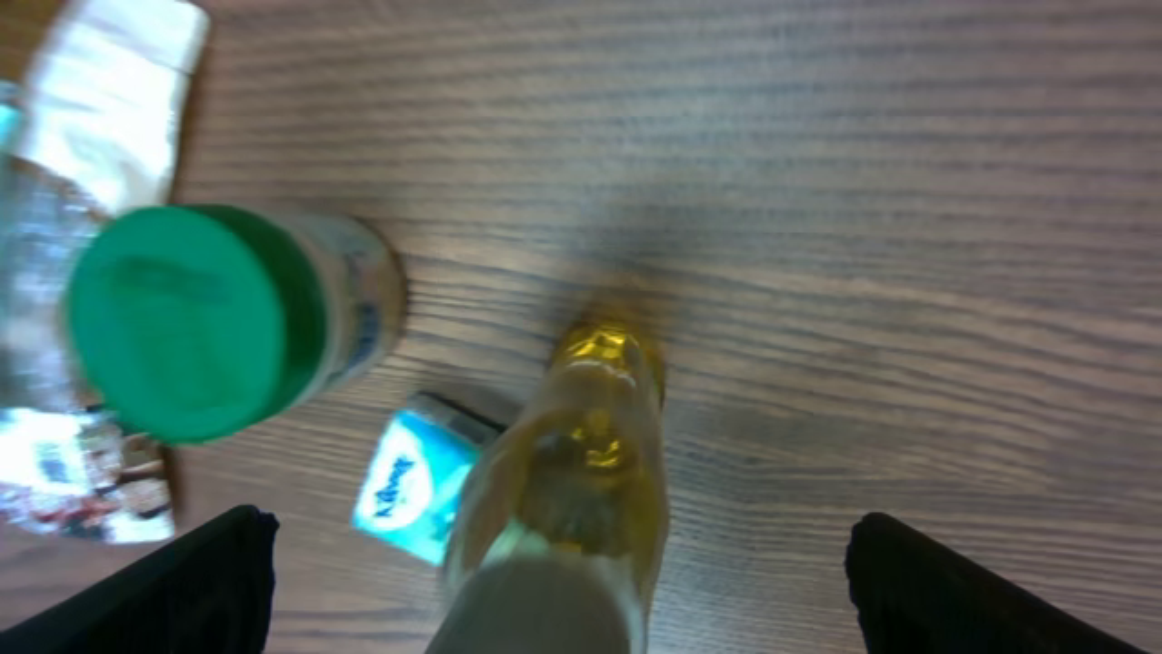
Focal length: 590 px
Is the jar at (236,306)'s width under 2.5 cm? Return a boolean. False
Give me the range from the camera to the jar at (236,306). 6 in.
